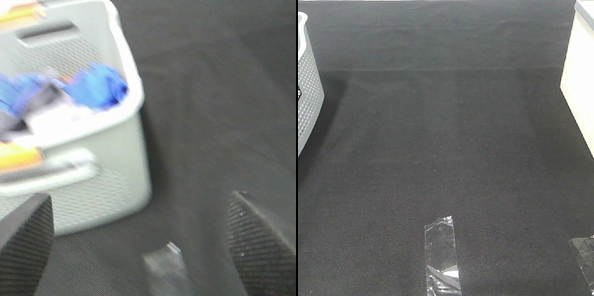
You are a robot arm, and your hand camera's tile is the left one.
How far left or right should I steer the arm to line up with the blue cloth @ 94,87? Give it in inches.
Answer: 2.9 in to the left
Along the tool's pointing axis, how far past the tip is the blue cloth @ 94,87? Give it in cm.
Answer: 42.5 cm
